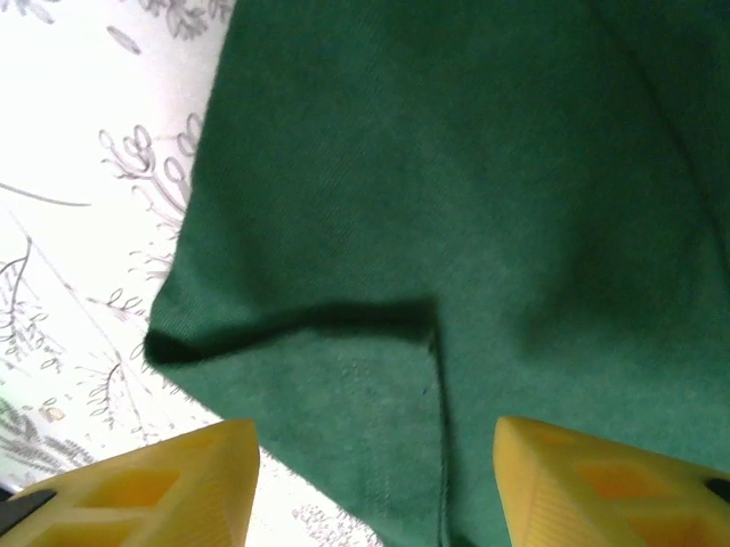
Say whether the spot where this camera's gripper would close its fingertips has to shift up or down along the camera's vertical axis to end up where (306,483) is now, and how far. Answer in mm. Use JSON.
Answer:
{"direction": "down", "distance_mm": 39}

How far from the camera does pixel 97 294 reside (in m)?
0.113

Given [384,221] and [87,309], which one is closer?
[384,221]

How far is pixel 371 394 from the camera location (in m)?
0.112

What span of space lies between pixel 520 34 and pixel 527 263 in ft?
0.139

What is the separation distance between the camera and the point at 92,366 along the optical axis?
0.431 ft

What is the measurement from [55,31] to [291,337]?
7.4cm

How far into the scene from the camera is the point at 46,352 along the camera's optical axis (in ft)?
0.429

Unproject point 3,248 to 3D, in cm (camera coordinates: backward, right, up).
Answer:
(-10.8, -9.0, 0.6)

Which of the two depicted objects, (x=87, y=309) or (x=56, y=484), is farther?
(x=87, y=309)

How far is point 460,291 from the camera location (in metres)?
0.096

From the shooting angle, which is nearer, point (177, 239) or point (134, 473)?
point (134, 473)

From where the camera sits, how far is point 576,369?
10.6 cm

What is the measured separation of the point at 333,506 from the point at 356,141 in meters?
0.135

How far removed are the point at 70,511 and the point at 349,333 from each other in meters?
0.059

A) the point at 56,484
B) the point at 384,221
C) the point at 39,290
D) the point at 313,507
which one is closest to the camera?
the point at 56,484

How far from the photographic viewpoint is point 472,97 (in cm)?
7.4

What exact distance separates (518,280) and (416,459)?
6.2 centimetres

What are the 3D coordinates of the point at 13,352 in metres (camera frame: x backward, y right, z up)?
(-0.133, -0.108, -0.024)

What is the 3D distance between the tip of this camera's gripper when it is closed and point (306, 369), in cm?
2.6

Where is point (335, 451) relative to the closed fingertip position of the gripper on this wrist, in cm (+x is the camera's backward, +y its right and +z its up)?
(-3.4, -1.1, -1.7)

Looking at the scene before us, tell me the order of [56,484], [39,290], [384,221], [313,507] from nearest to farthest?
[56,484], [384,221], [39,290], [313,507]

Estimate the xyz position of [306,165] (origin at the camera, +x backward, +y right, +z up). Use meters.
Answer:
(-0.085, -0.012, 0.021)

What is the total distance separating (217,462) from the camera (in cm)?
7.2

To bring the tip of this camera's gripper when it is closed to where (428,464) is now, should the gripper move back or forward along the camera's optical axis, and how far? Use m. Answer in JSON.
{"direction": "forward", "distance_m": 0.030}

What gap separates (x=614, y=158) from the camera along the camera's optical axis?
7.6 cm
